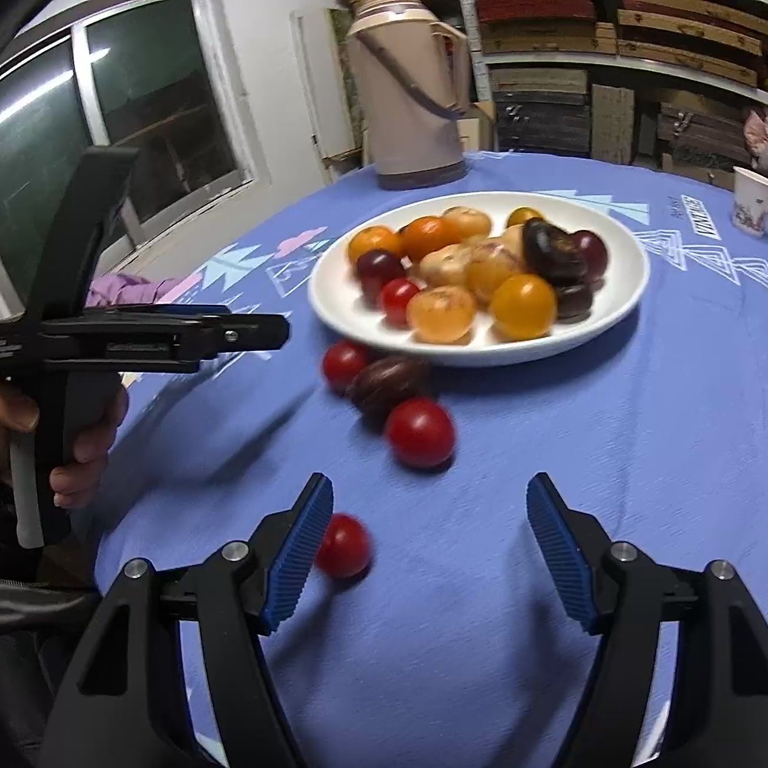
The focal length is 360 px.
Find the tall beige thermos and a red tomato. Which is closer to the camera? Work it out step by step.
Tall beige thermos: pixel (417, 101), depth ≈ 40.7 cm
Red tomato: pixel (344, 362), depth ≈ 20.1 cm
Depths: 20.1 < 40.7
Closer to the camera: red tomato
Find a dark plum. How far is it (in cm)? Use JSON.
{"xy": [389, 383], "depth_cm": 16.9}
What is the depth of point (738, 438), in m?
0.145
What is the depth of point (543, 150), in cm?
119.2
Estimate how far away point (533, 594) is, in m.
0.122
